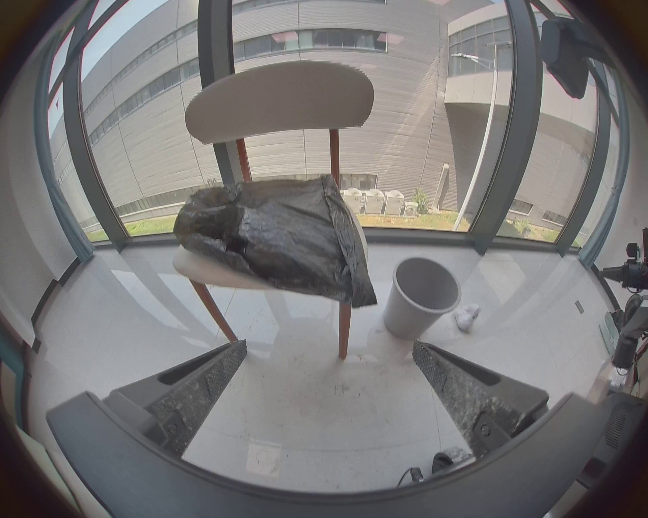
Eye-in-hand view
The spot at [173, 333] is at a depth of 585 mm.
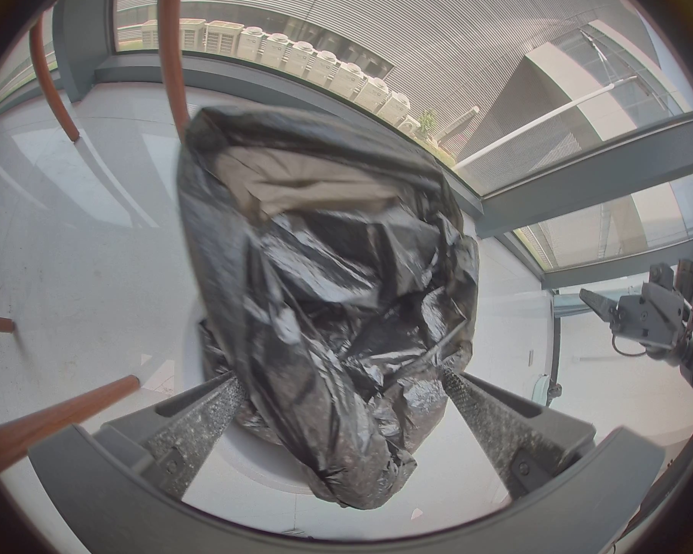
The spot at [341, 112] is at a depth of 418 mm.
